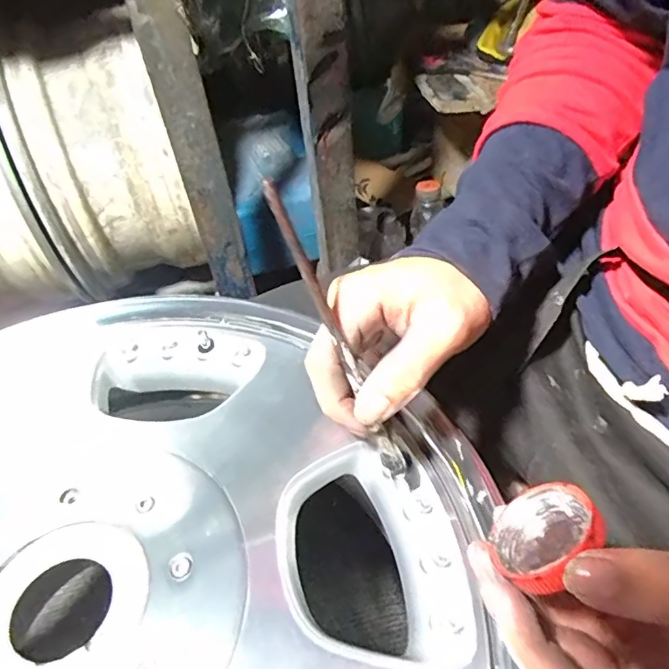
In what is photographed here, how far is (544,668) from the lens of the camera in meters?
0.18

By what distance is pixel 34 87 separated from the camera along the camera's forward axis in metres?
0.59

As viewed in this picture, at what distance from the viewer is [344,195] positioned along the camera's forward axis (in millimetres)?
664

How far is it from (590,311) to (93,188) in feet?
1.76

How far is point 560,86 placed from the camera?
0.34 m

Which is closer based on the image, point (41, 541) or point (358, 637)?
point (41, 541)

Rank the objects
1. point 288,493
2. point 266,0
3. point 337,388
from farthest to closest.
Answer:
point 266,0 > point 288,493 > point 337,388

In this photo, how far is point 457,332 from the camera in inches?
10.15

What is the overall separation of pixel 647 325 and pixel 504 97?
0.18 meters

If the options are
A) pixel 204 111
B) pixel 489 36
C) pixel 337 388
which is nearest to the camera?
pixel 337 388

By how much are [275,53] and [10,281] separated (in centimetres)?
81.0

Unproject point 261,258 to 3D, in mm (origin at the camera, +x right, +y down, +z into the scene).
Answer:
(-108, -112, 763)

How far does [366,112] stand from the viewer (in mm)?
1288

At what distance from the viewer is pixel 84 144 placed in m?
0.59

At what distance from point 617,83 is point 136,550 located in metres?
0.41

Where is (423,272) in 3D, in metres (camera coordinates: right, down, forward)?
(0.048, -0.034, 0.281)

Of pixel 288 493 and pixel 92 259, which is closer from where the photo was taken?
pixel 288 493

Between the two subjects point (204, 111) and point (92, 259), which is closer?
point (204, 111)

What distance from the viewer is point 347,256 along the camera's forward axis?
733 millimetres

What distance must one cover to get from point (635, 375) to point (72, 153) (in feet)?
1.94

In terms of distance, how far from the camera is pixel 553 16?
0.35 metres

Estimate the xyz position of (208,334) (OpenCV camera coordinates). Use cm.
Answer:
(-9.7, 0.0, 39.8)

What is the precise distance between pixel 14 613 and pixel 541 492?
10.29 inches
